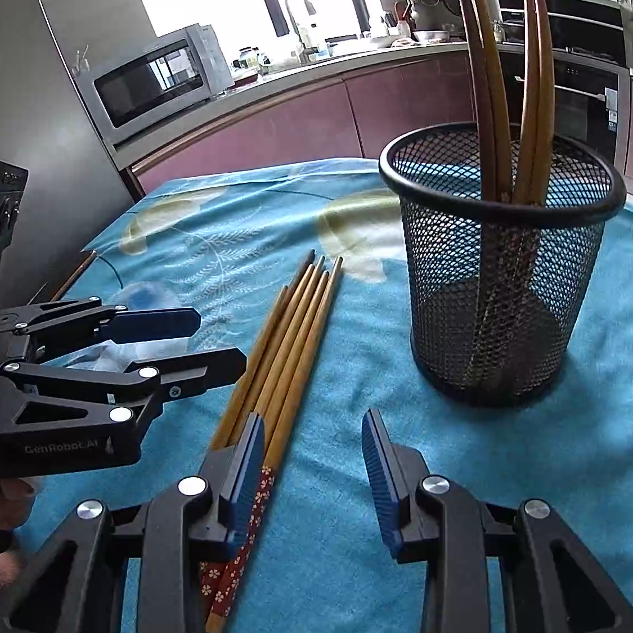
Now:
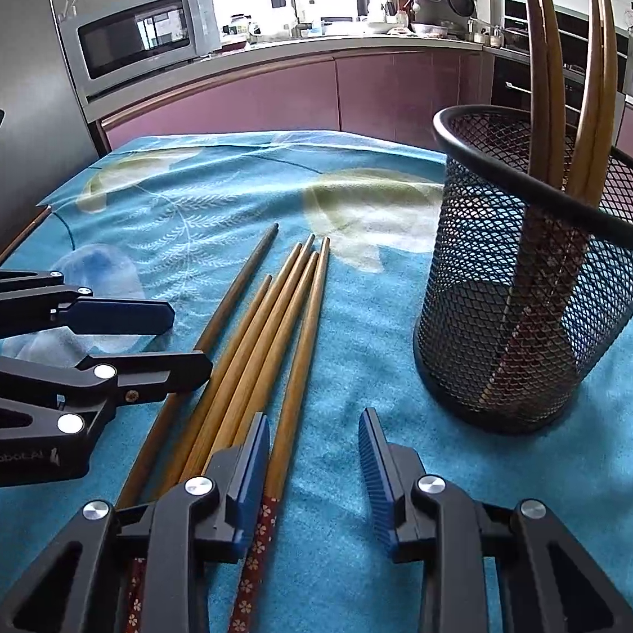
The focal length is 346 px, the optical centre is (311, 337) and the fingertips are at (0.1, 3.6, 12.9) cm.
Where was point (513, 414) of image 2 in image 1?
[495, 388]
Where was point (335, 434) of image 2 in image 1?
[344, 417]
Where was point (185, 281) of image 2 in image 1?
[221, 306]
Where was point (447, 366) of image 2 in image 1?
[435, 354]
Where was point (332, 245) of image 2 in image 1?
[343, 263]
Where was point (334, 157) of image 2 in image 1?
[343, 183]
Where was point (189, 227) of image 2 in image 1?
[221, 260]
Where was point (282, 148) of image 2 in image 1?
[297, 180]
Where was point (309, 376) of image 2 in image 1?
[322, 373]
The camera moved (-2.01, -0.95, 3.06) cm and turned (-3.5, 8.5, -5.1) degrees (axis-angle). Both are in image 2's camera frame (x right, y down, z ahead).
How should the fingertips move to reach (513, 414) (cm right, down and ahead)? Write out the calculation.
In image 1: (495, 388)
Lens distortion: too large to triangulate
Estimated depth ≈ 11.2 cm
Right of the camera ≈ 7.7 cm
Down from the camera ≈ 2.9 cm
From the fingertips = (right, down, depth) - fingertips = (7.7, 2.9, 11.2) - (0.1, 3.6, 12.9) = (7.6, -0.7, -1.7) cm
Would the fingertips close on that exact spot? no
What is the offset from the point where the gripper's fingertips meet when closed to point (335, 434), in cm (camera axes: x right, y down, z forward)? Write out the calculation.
In image 1: (344, 417)
Lens distortion: small
With the camera's turn undone = (344, 417) rotated by (3.5, -8.5, 5.1) degrees = (286, 395)
Disparity in x = 286 - 335 = -49 px
Pixels from centre = 286 - 311 = -25 px
Depth = (focal length · move right - pixels from centre · move ahead) / disparity = (346 · (-2.01) - (-25) · 3.06) / (-49) = (-695.46 - (-76.5)) / (-49) = -618.96 / (-49) = 12.6 cm
Right of the camera = (x - centre x) · depth / focal length = (335 - 311) · 12.6 / 346 = 0.9 cm
Down from the camera = (y - centre y) · depth / focal length = (434 - 337) · 12.6 / 346 = 3.5 cm
From the fingertips = (right, down, depth) - fingertips = (0.9, 3.5, 12.6) - (0.1, 3.6, 12.9) = (0.8, -0.1, -0.3) cm
Would the fingertips close on that exact spot? yes
